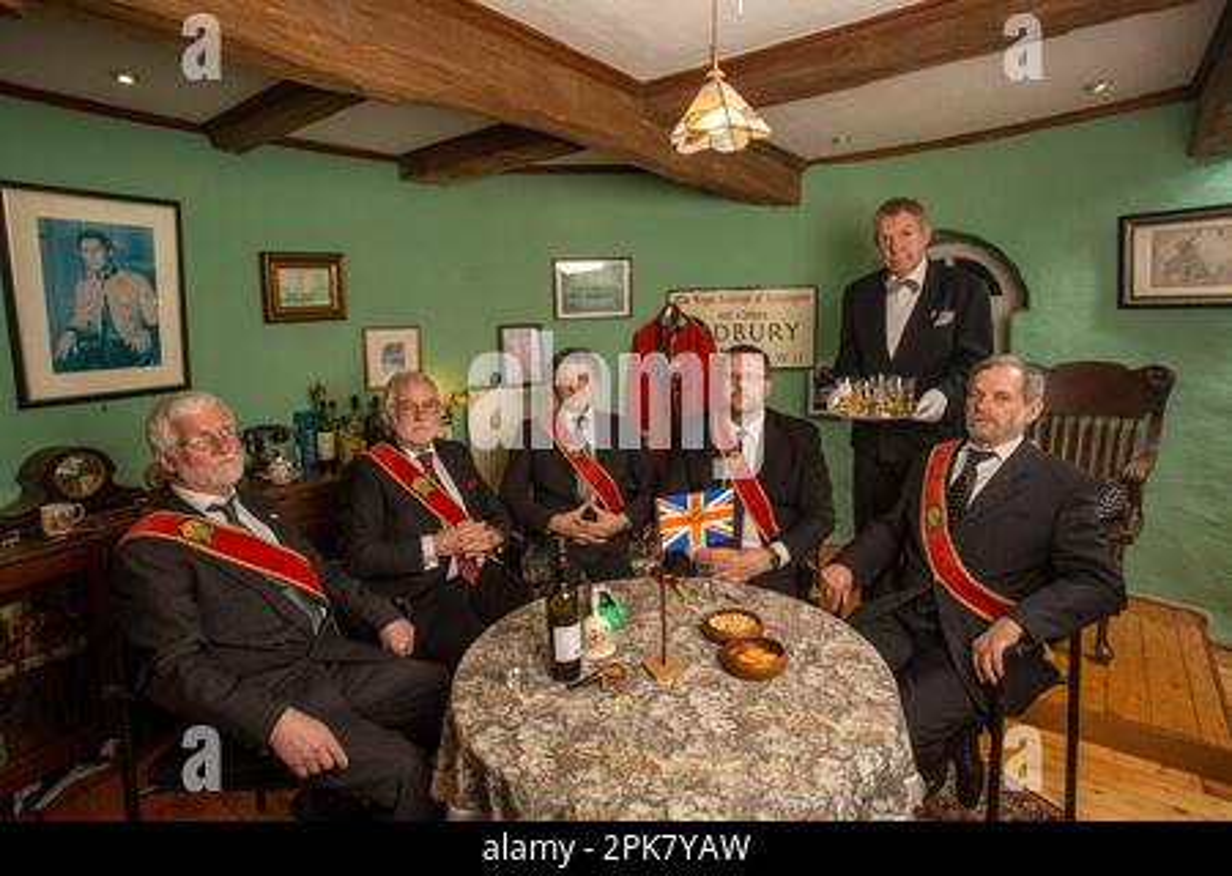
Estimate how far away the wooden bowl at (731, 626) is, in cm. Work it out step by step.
Edges: (700, 631), (761, 618)
Real size ≈ 14.9 cm
Size in pixels = √((761 - 700)² + (631 - 618)²) = 62 px
Focal length ≈ 690 px
Depth = focal length · real size / size in pixels = 690 · 14.9 / 62 = 165.8 cm
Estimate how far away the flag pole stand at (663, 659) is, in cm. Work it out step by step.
Edges: (658, 569), (669, 683)
Real size ≈ 24.3 cm
Size in pixels = √((669 - 658)² + (683 - 569)²) = 115 px
Depth = focal length · real size / size in pixels = 690 · 24.3 / 115 = 145.8 cm
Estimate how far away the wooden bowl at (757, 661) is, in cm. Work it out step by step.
Edges: (717, 658), (789, 658)
Real size ≈ 15.0 cm
Size in pixels = 789 - 717 = 72 px
Depth = focal length · real size / size in pixels = 690 · 15.0 / 72 = 143.8 cm
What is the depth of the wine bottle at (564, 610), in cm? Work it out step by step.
Edges: (560, 539), (568, 683)
Real size ≈ 29.6 cm
Size in pixels = √((568 - 560)² + (683 - 539)²) = 144 px
Depth = focal length · real size / size in pixels = 690 · 29.6 / 144 = 141.8 cm
